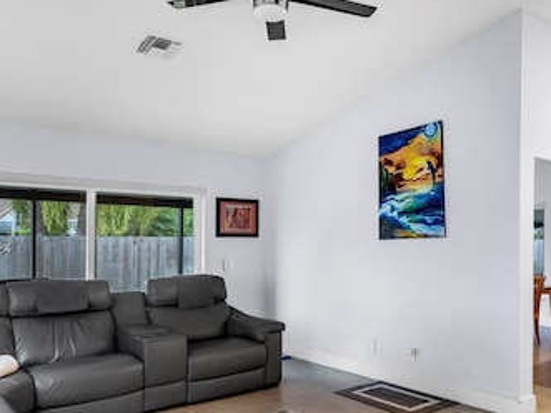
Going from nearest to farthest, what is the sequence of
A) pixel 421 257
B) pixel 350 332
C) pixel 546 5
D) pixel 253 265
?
pixel 546 5 → pixel 421 257 → pixel 350 332 → pixel 253 265

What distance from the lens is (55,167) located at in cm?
534

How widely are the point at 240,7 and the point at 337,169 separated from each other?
7.38 feet

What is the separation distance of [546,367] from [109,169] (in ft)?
16.7

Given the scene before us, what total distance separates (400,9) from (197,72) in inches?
69.5

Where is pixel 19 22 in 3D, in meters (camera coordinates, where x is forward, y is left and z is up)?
(3.68, 1.65, 1.18)

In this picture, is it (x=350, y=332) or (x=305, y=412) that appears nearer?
(x=305, y=412)

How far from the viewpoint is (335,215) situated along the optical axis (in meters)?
5.55

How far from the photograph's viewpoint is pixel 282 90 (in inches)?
197

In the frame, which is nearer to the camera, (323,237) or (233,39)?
(233,39)

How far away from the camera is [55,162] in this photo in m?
5.34

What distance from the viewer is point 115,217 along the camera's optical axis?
5.78 metres

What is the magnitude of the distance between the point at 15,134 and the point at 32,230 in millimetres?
922

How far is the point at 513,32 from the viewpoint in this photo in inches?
152

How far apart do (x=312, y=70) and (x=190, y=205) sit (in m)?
2.41

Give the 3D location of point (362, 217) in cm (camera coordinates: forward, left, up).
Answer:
(519, -90, -12)

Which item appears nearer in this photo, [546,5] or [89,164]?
[546,5]

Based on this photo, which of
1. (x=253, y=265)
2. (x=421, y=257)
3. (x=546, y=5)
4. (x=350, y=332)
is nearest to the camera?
(x=546, y=5)

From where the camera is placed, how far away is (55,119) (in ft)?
16.8

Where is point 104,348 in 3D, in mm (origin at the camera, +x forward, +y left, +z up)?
(4490, 1448, -1229)

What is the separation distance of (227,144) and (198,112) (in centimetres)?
92

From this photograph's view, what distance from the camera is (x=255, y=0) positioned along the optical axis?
2992 millimetres

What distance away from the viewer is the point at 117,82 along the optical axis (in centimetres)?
460
